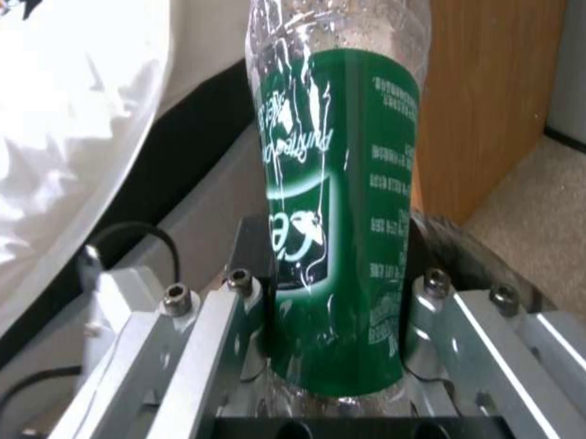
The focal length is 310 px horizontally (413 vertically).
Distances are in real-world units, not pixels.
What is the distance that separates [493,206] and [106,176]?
1.856ft

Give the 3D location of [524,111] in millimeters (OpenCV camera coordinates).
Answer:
(277, -97, 359)

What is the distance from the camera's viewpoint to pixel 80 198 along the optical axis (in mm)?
443

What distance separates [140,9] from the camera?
0.360 meters

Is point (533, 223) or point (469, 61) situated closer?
point (469, 61)

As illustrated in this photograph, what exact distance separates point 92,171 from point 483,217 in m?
0.568

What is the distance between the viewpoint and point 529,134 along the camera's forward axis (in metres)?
0.393

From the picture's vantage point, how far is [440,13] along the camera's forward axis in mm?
240

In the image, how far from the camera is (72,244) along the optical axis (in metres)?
0.473

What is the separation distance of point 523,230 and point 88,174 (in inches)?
26.55

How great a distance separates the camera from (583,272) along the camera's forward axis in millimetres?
446

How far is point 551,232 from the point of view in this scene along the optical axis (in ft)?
1.589

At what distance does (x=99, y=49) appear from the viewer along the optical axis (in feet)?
1.224

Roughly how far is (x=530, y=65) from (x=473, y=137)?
77 millimetres

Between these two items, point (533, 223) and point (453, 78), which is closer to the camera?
point (453, 78)

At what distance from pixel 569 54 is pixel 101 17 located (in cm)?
54.5

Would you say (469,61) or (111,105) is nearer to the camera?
(469,61)

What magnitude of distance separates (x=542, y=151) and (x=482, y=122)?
17.0 centimetres

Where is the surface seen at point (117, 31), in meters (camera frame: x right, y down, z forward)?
(-0.212, -0.171, 0.369)

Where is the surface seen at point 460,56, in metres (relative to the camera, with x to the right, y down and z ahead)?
(0.152, -0.111, 0.272)

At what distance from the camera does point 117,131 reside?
417mm
